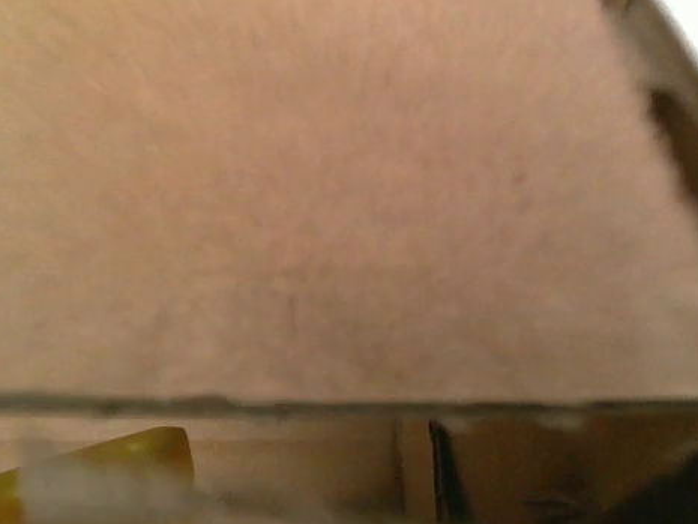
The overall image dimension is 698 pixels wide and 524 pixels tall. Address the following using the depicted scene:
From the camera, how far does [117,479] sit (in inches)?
2.99

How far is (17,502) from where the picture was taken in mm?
74

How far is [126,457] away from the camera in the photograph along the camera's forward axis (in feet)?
0.269

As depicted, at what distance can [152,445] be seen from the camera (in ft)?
0.281
